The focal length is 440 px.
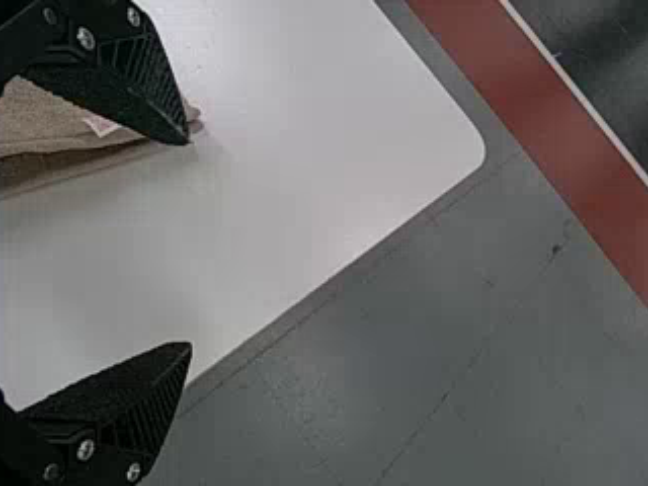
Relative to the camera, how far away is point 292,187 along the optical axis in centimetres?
31.8

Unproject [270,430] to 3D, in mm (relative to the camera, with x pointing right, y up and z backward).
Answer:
(-121, -429, -1018)

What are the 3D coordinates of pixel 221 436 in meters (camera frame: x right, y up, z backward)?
(-0.221, -0.421, -0.974)

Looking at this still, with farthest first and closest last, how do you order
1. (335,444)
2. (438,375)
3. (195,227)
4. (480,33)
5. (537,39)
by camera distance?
(537,39) > (480,33) > (438,375) > (335,444) > (195,227)

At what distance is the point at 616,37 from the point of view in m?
3.180

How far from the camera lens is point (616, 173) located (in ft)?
7.382

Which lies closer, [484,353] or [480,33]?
[484,353]

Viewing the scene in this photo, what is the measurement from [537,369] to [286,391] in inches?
35.01

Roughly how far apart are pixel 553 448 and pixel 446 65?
1.605 metres

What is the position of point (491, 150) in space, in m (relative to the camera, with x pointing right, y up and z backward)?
(0.718, 0.396, -1.832)

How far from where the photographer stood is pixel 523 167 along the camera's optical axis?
6.203ft

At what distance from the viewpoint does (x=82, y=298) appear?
0.235m

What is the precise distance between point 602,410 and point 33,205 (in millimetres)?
1796

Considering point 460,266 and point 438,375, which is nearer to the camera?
point 438,375

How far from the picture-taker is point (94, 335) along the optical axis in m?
0.231

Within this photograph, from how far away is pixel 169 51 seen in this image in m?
0.321

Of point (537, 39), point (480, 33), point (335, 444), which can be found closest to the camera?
point (335, 444)

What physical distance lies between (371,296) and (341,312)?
0.116 metres

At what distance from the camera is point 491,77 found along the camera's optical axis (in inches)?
82.27

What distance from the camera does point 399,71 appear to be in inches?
16.82

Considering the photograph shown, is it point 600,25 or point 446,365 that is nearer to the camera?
point 446,365

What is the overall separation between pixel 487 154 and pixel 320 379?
48.12 inches

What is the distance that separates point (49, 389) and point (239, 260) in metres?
0.115
